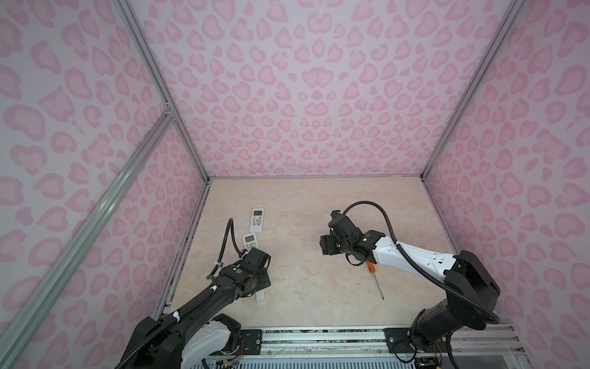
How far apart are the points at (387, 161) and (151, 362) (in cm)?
117.4
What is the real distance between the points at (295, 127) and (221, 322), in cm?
79.9
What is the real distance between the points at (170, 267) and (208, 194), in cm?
37.6
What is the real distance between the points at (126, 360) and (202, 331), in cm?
22.3
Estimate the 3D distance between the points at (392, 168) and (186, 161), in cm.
104.7
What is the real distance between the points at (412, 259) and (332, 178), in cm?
76.1
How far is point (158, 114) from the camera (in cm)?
88.0
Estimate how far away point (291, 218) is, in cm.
106.4
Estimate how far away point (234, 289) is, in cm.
56.7
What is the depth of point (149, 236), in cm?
83.4
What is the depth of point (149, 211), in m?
0.844
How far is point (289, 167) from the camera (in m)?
1.219
